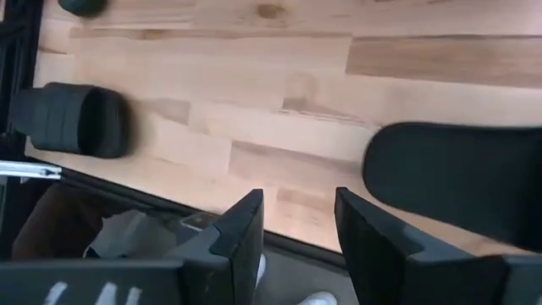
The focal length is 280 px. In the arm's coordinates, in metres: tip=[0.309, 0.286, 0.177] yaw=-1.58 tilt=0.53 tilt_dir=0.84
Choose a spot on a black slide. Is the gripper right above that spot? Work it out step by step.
Black slide: pixel (458, 183)
Spot straight below the gripper: (358, 169)
Offset right in the picture ≈ 0.080 m
Offset up in the picture ≈ -0.010 m
Picture right, in the arm's axes = (cos(yaw), sin(yaw)) = (cos(-1.58), sin(-1.58)) = (-0.009, -1.000)
Picture up, in the arm's axes = (-sin(yaw), cos(yaw)) = (1.000, -0.009)
Move = offset right · picture right + offset up · picture up = 0.080 · (-0.009, -1.000) + (-0.010) · (1.000, -0.009) = (-0.011, -0.080) m
New position = tip + move = (0.309, 0.286) + (-0.011, -0.080) = (0.298, 0.206) m
Length of the move = √((-0.011)² + (-0.080)²) = 0.081 m
Lined up (within 0.02 m)? 0.081 ≥ 0.02, so no
